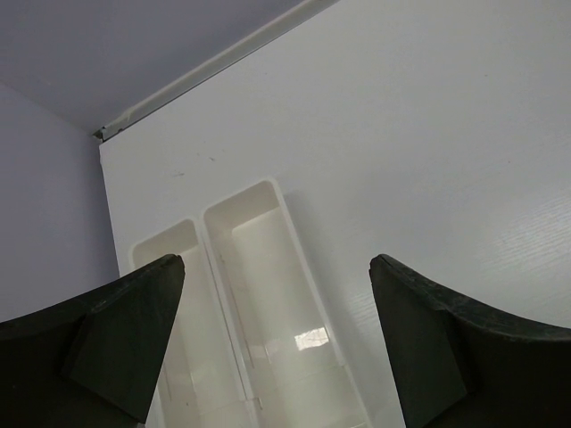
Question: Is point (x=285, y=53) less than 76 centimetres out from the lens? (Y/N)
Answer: Y

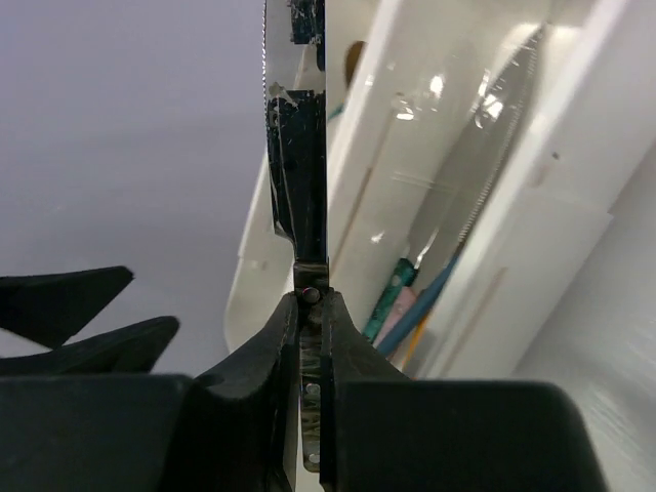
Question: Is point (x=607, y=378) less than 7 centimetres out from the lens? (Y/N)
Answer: N

